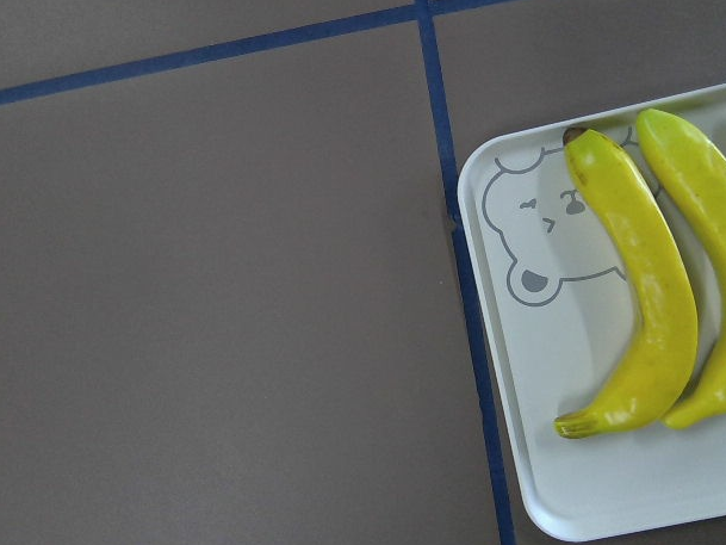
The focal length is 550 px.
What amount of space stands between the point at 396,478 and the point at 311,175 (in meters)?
0.212

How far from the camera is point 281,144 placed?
365 mm

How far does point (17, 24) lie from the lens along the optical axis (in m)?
0.373

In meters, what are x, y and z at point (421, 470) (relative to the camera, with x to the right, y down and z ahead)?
(0.040, 0.134, 0.375)

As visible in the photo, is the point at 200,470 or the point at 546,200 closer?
the point at 546,200

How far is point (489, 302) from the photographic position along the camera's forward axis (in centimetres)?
35.3

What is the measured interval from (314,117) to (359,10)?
7.3cm

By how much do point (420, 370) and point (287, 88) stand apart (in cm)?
20.4

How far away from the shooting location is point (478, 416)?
36.8cm

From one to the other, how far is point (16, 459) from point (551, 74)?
45.3cm

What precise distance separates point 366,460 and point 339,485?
0.026m

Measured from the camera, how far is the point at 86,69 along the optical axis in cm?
37.2

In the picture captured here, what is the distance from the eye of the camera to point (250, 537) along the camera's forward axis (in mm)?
390

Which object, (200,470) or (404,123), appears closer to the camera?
(404,123)

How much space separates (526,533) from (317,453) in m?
0.151

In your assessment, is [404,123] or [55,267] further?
[55,267]

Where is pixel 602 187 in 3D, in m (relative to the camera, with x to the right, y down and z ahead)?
(0.139, -0.049, 0.321)

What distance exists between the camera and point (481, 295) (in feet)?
1.153

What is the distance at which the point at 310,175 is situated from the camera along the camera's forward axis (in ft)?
1.199

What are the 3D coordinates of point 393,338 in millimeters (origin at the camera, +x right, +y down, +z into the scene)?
(21, 44, 369)

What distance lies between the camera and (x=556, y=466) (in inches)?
14.34
